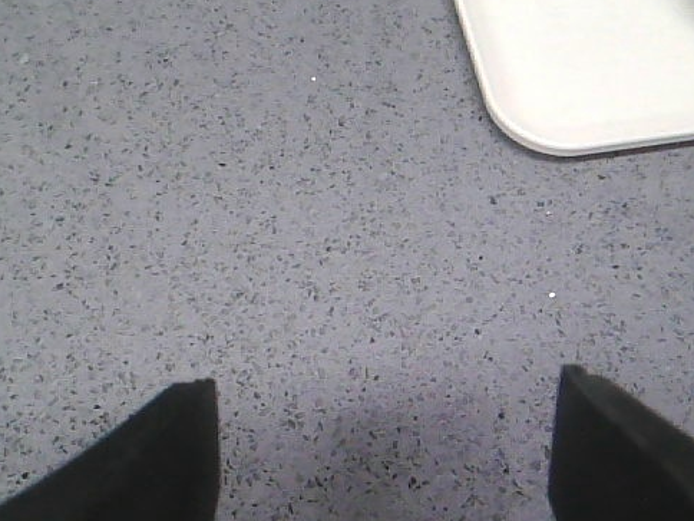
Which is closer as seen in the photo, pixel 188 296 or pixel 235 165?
pixel 188 296

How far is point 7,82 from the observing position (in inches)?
12.41

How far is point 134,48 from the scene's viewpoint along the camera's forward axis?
325mm

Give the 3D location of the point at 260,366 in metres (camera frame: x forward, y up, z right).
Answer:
(0.260, -0.039, -0.032)

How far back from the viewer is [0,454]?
24.6cm

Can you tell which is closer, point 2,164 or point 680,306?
point 680,306

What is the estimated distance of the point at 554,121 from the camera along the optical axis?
0.309 meters

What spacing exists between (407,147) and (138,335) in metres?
0.134

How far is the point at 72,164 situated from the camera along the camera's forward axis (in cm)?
29.7

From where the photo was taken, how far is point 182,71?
320 millimetres

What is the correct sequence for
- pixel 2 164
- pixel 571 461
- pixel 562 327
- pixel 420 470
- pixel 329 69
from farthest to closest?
pixel 329 69
pixel 2 164
pixel 562 327
pixel 420 470
pixel 571 461

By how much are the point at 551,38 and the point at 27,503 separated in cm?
31.2

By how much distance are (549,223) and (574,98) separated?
0.220 ft

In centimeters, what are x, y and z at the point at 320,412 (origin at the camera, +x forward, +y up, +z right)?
(25.2, -5.4, -0.9)

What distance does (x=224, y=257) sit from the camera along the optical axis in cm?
27.9

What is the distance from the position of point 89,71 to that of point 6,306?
11.2 cm

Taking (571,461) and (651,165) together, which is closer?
(571,461)

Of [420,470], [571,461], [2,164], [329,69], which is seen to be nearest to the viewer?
[571,461]

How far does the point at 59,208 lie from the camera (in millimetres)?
288

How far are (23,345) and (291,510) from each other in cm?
11.4

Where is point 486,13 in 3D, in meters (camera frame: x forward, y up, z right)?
(0.337, 0.119, 0.067)

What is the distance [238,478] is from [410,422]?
6.2 centimetres

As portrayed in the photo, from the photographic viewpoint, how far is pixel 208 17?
334mm
